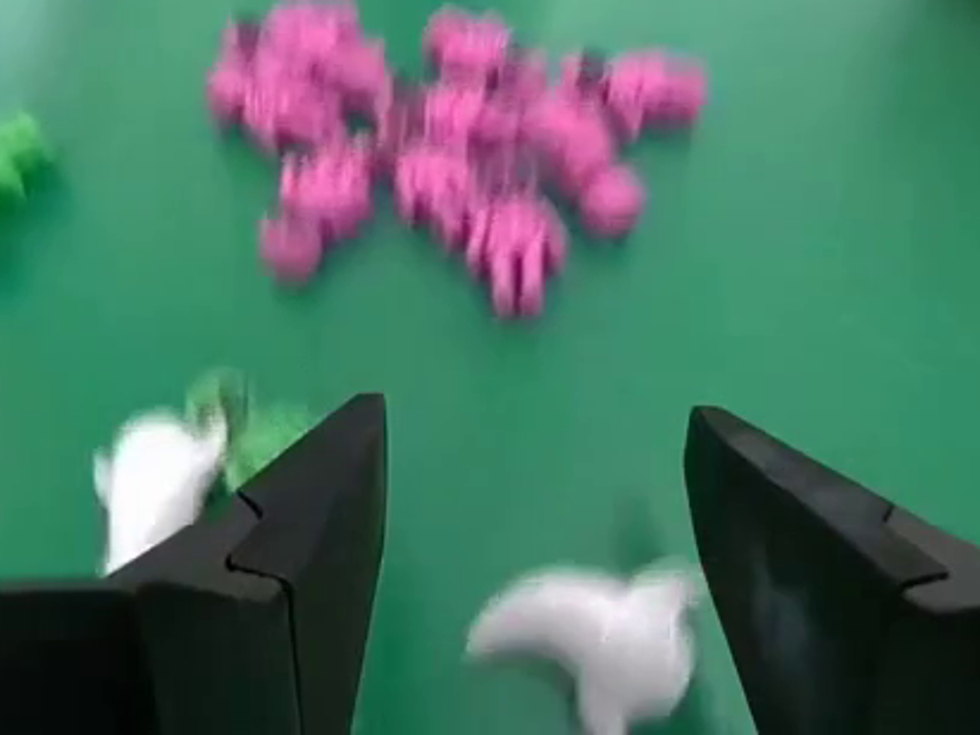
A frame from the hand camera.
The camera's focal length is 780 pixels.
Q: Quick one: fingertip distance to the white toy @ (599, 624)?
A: roughly 3.0 centimeters
